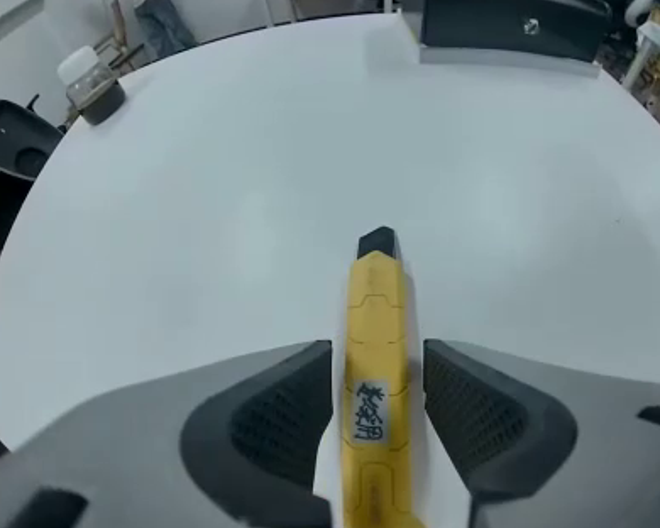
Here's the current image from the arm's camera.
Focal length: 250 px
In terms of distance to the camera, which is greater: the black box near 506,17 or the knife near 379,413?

The farther one is the black box.

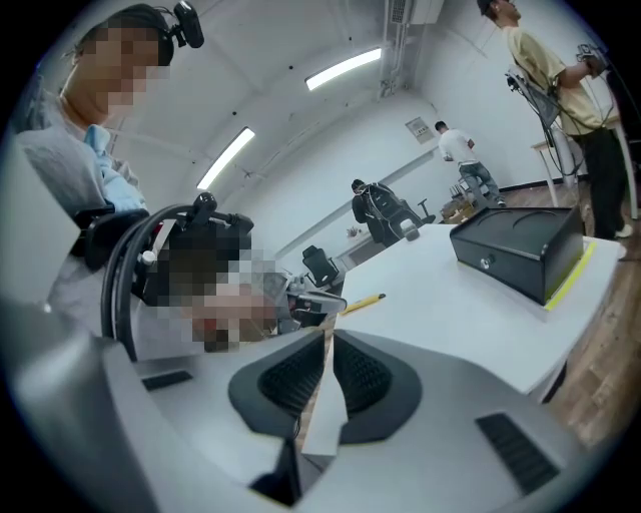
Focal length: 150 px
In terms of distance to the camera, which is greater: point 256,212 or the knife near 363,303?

The farther one is point 256,212.

